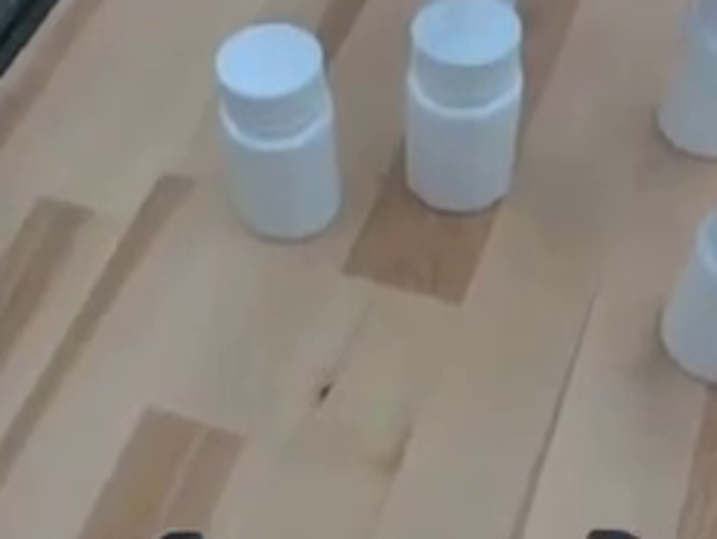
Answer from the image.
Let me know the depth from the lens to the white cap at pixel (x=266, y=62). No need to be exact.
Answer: As far as I can tell, the white cap at pixel (x=266, y=62) is 12 inches from the camera.
